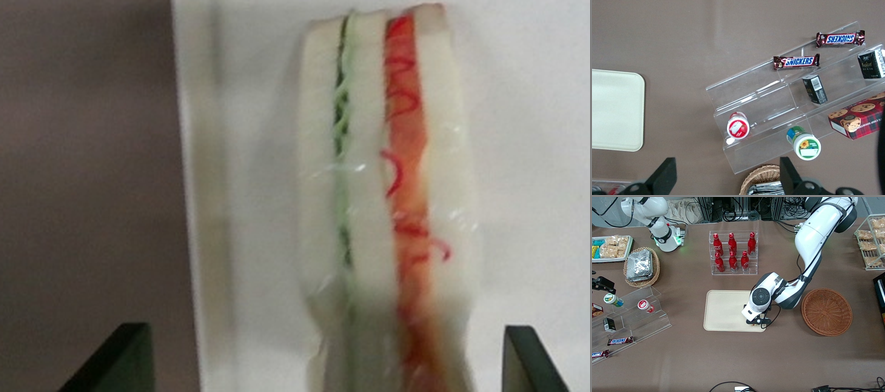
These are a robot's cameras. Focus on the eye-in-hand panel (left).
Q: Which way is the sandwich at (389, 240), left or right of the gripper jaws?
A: Right
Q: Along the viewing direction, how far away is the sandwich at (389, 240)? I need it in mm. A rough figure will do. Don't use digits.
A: One hundred fifty-four millimetres
